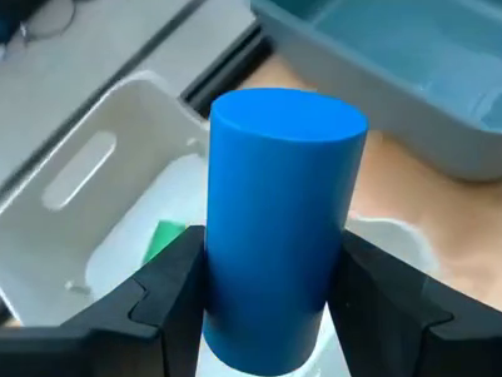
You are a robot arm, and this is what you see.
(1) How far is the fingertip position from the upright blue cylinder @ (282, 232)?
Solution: 32 mm
